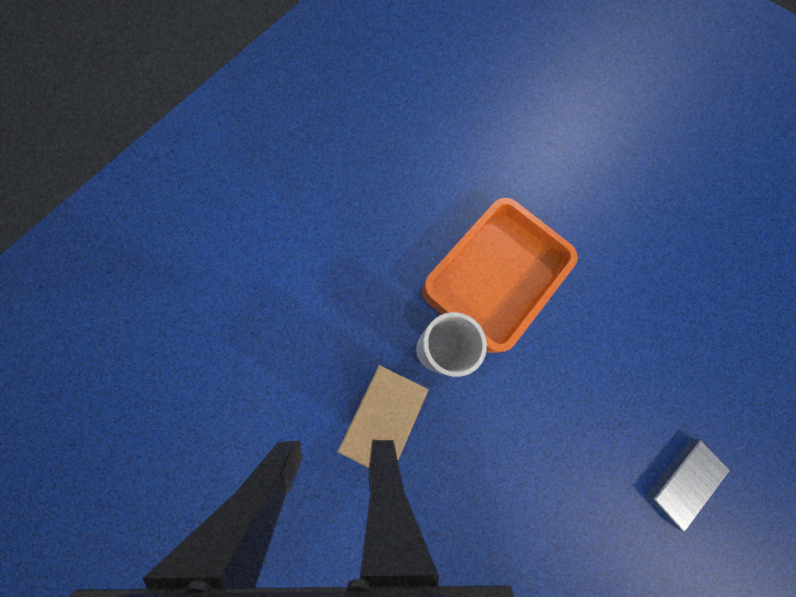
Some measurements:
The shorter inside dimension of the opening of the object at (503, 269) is 7 cm.
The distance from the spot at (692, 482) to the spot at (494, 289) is 20 cm.
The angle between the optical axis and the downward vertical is 14 degrees.
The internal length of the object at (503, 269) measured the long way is 10 cm.
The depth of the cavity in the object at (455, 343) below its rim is 5 cm.
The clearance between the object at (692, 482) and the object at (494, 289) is 15 cm.
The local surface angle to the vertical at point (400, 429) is 90 degrees.
